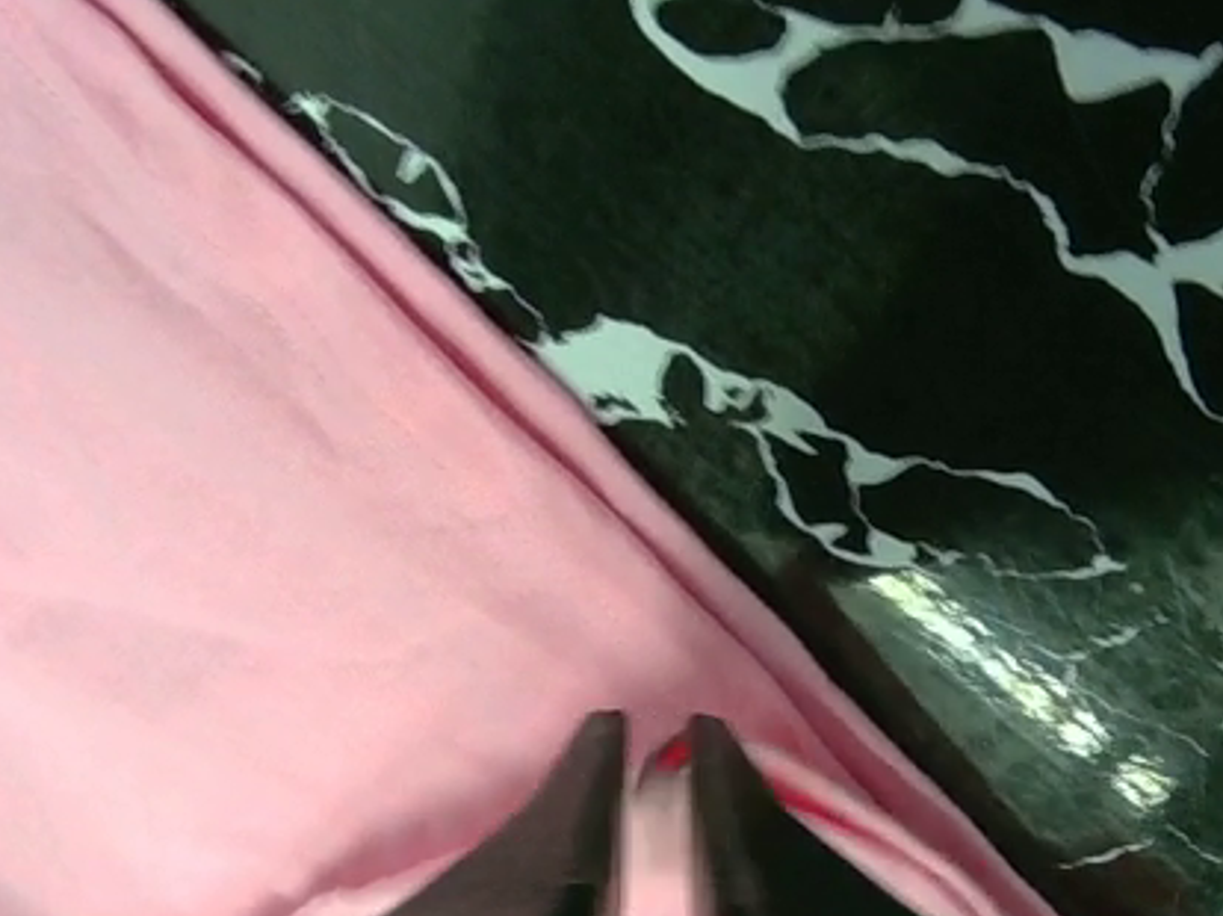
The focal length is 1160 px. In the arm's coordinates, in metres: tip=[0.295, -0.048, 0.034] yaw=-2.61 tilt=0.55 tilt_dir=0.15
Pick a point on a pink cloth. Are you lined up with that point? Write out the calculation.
Pink cloth: at (172, 577)
Where the gripper would land: (729, 643)
Offset right in the picture ≈ -0.127 m
Offset up in the picture ≈ -0.037 m (as if seen from straight overhead; perspective puts the point's pixel above the landing spot)
Picture right, in the arm's axes = (cos(yaw), sin(yaw)) = (cos(-2.61), sin(-2.61)) = (-0.862, -0.507)
Picture up, in the arm's axes = (-sin(yaw), cos(yaw)) = (0.507, -0.862)
Move = offset right × picture right + offset up × picture up = -0.127 × (-0.862, -0.507) + (-0.037) × (0.507, -0.862) = (0.091, 0.096) m
New position = tip + move = (0.295, -0.048) + (0.091, 0.096) = (0.386, 0.048) m
Distance to move = √(0.091² + 0.096²) = 0.132 m
Lined up (within 0.02 m)? 0.132 ≥ 0.02, so no
